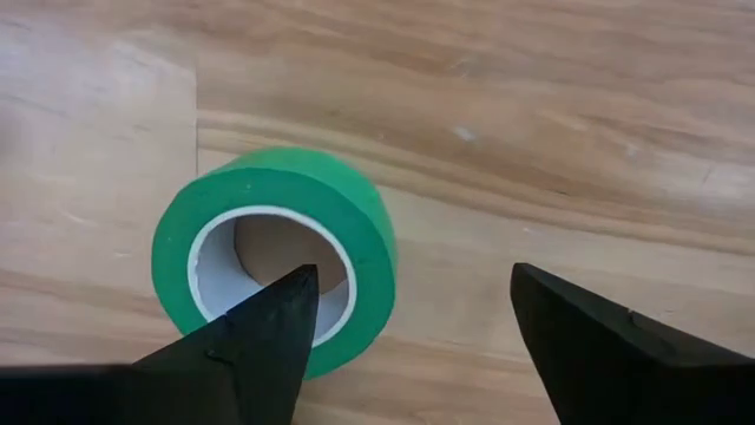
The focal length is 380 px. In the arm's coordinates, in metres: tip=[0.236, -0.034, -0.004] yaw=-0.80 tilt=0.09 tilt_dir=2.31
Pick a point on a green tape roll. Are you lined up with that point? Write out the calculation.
Green tape roll: at (275, 256)
Spot straight below the gripper: (421, 253)
Error right in the image ≈ -0.049 m
Error up in the image ≈ -0.003 m
Image right, in the arm's axes = (cos(yaw), sin(yaw)) = (cos(-0.80), sin(-0.80)) = (0.697, -0.717)
Image up, in the arm's axes = (-sin(yaw), cos(yaw)) = (0.717, 0.697)
Move = error right * image right + error up * image up = -0.049 * (0.697, -0.717) + (-0.003) * (0.717, 0.697) = (-0.036, 0.033) m
New position = tip + move = (0.236, -0.034) + (-0.036, 0.033) = (0.200, -0.001) m
Distance to move = sqrt((-0.036)^2 + 0.033^2) = 0.049 m
Lined up (within 0.02 m)? 0.049 >= 0.02, so no
